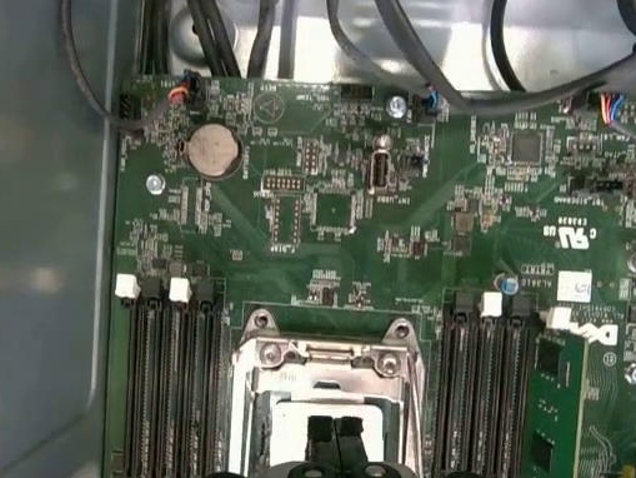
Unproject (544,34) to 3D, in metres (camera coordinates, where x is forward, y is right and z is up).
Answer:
(0.207, 0.094, 0.085)

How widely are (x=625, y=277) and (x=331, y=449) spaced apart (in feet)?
0.454

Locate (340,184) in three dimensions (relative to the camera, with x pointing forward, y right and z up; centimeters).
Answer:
(19.7, 0.9, 2.1)

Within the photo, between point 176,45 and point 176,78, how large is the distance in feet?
0.080

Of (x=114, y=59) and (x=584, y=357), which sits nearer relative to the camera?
(x=584, y=357)

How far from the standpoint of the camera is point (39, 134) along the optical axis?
15.0 centimetres

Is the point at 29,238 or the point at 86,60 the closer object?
the point at 29,238

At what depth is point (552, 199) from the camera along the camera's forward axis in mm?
195

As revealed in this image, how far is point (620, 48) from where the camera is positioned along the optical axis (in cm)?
20.7

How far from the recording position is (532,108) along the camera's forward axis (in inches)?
7.38

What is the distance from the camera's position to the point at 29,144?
5.72 inches

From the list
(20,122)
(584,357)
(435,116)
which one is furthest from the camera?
(435,116)

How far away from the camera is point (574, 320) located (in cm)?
19.5

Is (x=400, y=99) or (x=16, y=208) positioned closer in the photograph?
(x=16, y=208)

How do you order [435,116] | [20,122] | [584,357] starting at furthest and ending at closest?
[435,116] > [584,357] > [20,122]

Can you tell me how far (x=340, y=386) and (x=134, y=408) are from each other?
84 millimetres

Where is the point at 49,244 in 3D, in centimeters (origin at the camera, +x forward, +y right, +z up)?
(15.9, -8.7, -0.2)

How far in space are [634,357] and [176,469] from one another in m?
0.187

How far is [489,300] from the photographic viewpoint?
0.582 feet

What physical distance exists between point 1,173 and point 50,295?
0.150ft

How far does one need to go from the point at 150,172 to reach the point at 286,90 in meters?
0.064

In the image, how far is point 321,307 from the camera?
0.197 metres

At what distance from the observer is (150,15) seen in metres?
0.212
